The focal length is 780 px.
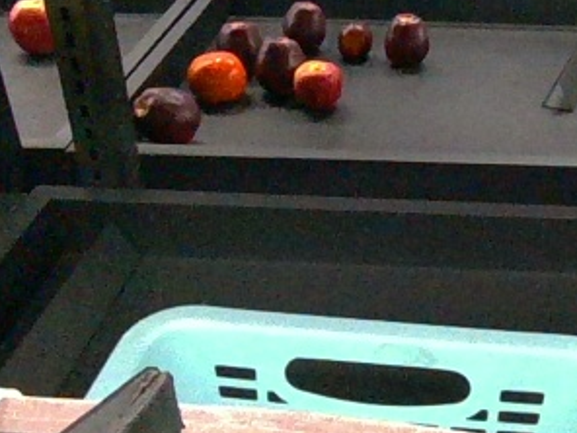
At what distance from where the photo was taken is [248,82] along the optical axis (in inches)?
52.95

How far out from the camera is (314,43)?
1457mm

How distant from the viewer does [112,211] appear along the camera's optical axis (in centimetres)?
86.6

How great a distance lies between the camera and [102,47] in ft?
2.632

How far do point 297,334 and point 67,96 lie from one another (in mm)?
475

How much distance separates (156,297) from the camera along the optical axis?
82.3cm

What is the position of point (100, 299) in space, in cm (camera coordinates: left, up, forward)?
(18.3, -8.3, 81.2)

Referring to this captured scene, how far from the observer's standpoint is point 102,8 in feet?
2.602

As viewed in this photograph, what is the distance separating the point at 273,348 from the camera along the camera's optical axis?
1.514 ft

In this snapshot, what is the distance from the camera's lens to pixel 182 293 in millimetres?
827

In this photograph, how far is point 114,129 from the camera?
0.856m

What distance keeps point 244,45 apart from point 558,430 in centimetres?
100.6

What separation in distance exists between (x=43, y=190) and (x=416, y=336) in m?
0.562

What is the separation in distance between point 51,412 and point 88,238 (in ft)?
2.074

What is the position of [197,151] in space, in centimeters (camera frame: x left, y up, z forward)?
(10.5, 7.8, 96.8)

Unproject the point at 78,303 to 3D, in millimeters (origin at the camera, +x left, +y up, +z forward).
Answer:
(198, -84, 789)
